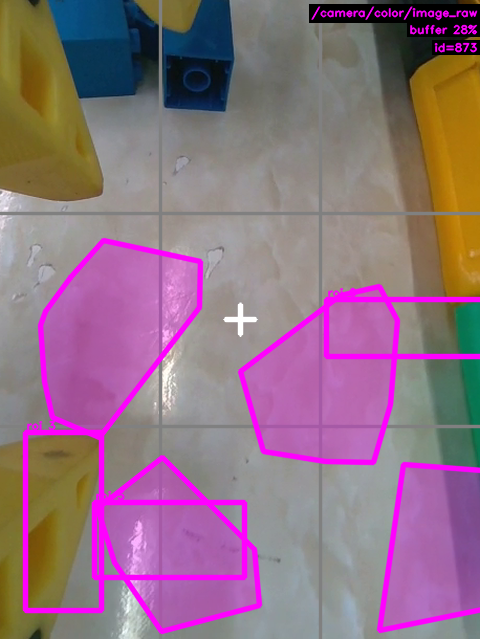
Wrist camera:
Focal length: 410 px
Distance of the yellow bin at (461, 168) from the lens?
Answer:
7.0 inches
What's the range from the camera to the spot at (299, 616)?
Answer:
6.0 inches
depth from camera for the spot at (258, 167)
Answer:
8.1 inches
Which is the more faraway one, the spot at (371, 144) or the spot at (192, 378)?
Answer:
the spot at (371, 144)
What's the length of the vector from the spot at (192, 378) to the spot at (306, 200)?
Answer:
4.1 inches
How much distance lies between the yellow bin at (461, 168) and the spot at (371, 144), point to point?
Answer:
2.3 inches
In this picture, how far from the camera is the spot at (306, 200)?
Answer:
8.1 inches
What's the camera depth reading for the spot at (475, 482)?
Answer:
7.0 inches
